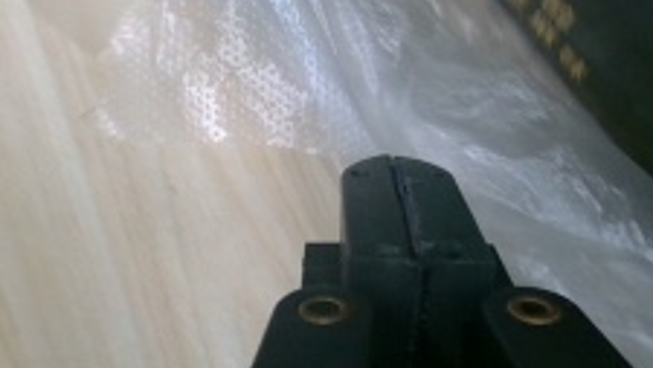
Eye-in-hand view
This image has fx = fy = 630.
Prompt: Give me the range from the camera to the spot at <134, 56>.
[A] 642 mm
[B] 134 mm
[C] 293 mm
Response: B

Prompt: please estimate depth for the spot at <419, 62>
[A] 120 mm
[B] 253 mm
[C] 531 mm
Response: A

Prompt: Depth of the spot at <59, 39> from the viewer?
[A] 136 mm
[B] 66 mm
Response: A

Prompt: Could you estimate how far the spot at <634, 268> is from the camera?
[A] 197 mm
[B] 364 mm
[C] 107 mm
[D] 672 mm
Response: C

Prompt: Quick check: how far is the spot at <567, 155> from the spot at <555, 198>?
Response: 9 mm

